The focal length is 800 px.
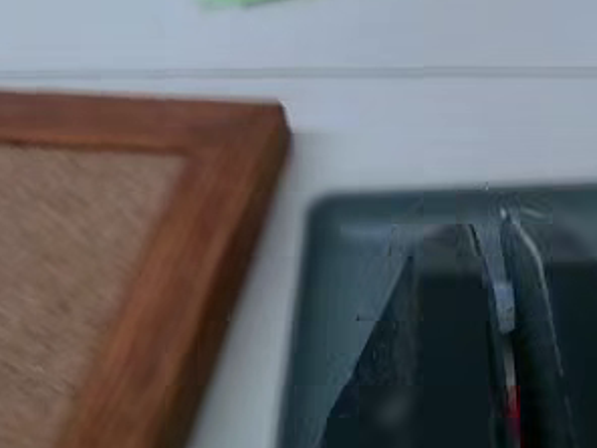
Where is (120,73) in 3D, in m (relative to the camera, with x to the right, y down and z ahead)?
(-0.050, -0.043, 0.230)

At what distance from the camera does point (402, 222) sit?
0.172 m

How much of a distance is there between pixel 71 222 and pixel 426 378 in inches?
5.20

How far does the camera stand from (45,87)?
9.06 inches

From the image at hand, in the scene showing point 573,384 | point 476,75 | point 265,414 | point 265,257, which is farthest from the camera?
point 476,75

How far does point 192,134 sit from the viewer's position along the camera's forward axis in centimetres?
19.3

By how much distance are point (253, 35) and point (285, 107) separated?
0.122 ft

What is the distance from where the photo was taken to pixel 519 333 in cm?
7.8

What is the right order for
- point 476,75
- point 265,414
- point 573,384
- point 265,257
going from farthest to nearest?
1. point 476,75
2. point 265,257
3. point 265,414
4. point 573,384

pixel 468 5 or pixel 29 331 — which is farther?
pixel 468 5

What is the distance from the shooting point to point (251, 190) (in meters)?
0.177

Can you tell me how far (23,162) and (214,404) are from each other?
8.2cm

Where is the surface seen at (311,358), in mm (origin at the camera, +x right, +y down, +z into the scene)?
(3, 26, 157)

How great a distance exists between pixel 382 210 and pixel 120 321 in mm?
58

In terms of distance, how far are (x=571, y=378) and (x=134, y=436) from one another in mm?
97

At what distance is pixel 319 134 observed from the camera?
0.200 meters

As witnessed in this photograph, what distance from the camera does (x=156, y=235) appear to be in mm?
175

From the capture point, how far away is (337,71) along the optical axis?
21.7cm

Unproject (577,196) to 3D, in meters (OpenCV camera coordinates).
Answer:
(0.062, -0.006, 0.169)

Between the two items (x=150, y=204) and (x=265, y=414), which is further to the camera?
(x=150, y=204)

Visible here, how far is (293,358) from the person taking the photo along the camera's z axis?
15.5cm

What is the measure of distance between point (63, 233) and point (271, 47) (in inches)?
3.22
